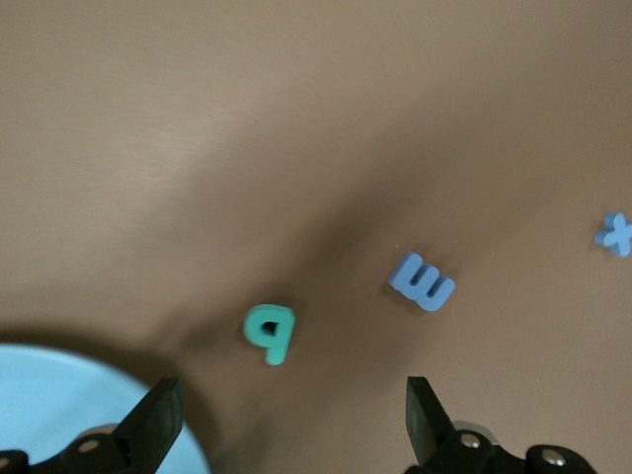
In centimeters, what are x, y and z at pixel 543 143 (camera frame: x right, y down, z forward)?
(13.7, -6.0, 23.1)

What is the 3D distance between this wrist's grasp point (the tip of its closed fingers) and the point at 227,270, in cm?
7.2

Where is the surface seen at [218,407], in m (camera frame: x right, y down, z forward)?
(-0.057, 0.094, 0.215)

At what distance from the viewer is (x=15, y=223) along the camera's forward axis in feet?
0.59

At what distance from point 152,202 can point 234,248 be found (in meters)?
0.05

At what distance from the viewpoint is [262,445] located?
0.23 m

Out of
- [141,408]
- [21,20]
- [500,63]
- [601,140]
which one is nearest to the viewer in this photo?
[141,408]

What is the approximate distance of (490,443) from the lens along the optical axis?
0.339 ft

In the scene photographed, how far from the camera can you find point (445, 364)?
0.795 feet

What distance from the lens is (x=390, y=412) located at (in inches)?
9.43

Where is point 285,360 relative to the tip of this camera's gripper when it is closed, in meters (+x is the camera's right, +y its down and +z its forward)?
(-0.009, 0.006, 0.055)

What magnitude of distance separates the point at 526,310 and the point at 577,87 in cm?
14.1

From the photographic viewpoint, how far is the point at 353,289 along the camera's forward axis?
0.725 feet

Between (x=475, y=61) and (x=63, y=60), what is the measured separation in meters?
0.21

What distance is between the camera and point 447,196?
0.22 metres

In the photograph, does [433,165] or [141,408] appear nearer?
[141,408]

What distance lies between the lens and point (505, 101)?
221mm

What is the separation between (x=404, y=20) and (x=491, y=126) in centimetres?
7.8

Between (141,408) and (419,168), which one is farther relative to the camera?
(419,168)

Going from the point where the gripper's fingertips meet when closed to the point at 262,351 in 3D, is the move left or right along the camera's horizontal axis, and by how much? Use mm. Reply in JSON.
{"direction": "left", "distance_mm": 22}

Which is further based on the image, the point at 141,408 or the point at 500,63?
the point at 500,63

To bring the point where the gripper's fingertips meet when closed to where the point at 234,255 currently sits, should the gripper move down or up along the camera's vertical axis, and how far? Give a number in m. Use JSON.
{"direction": "up", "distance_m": 0.055}

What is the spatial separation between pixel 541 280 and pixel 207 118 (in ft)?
0.74

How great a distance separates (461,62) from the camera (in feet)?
0.69

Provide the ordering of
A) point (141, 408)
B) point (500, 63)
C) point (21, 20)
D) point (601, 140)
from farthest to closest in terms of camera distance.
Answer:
point (601, 140), point (500, 63), point (21, 20), point (141, 408)

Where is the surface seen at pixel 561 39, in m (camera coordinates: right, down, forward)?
(0.142, -0.118, 0.222)

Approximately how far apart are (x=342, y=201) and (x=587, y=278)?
179 millimetres
